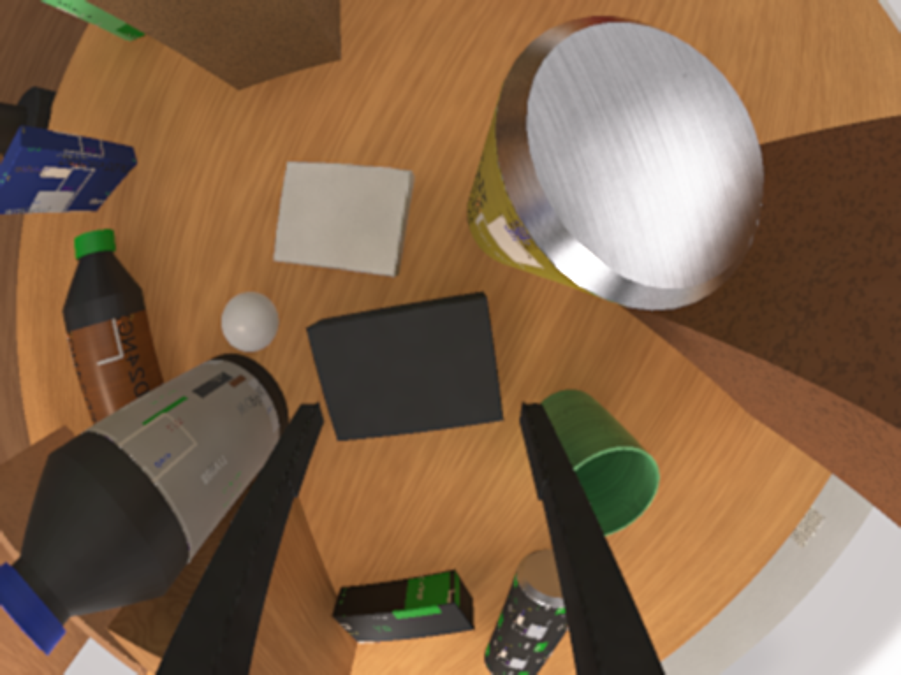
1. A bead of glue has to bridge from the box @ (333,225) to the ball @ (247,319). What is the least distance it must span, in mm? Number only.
19
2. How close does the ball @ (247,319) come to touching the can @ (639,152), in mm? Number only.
106
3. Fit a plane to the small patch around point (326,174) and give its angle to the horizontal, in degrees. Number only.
0
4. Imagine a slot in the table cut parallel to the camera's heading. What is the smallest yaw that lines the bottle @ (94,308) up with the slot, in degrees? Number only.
9
